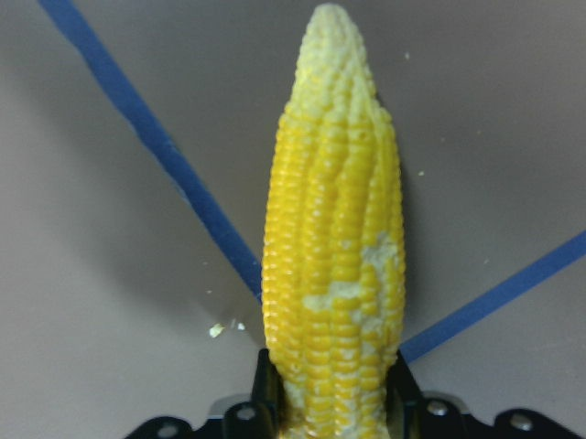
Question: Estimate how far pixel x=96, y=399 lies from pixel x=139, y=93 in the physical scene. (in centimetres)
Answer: Around 12.3 cm, point to point.

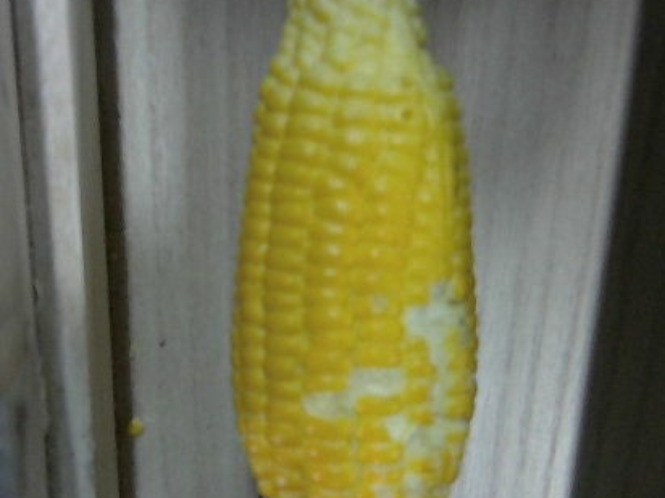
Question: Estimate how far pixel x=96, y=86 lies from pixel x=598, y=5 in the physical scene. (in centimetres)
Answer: Around 11.8 cm, point to point.

